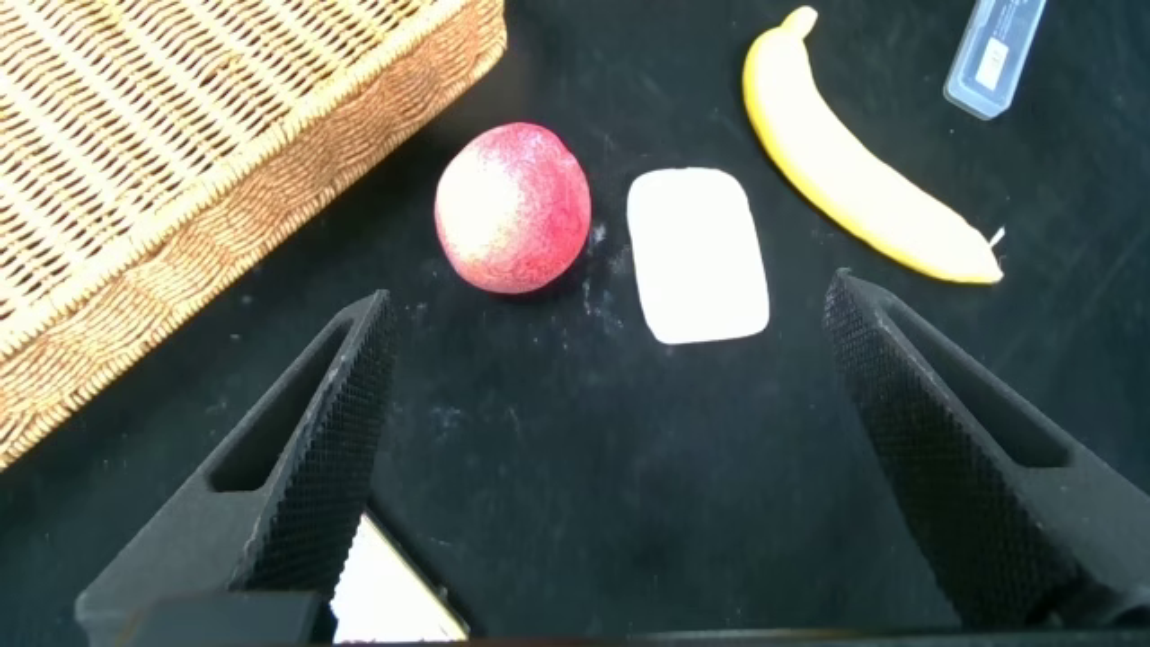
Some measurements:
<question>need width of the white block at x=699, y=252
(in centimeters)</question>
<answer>Close to 6.4 centimeters.</answer>
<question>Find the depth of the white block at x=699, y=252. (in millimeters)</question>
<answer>Maybe 285 millimeters.</answer>
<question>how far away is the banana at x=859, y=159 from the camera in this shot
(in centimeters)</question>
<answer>Roughly 28.9 centimeters from the viewpoint.</answer>
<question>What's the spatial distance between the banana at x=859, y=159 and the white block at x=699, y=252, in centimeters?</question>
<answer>Roughly 9.4 centimeters.</answer>
